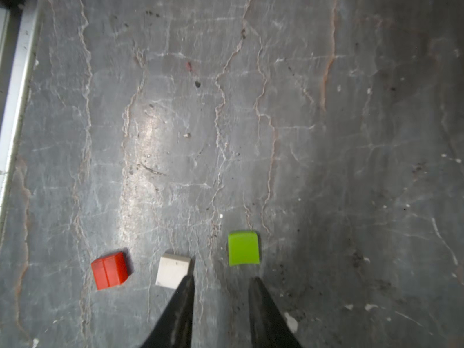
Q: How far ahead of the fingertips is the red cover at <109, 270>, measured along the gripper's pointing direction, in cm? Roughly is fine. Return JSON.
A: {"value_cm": 2}
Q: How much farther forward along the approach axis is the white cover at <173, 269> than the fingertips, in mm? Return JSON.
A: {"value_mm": 19}
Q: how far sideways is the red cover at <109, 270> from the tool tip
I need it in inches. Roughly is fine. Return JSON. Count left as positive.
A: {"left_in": 3}
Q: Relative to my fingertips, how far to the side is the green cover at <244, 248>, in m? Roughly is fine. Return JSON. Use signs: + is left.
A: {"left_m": -0.01}
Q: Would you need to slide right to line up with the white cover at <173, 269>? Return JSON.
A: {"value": false}
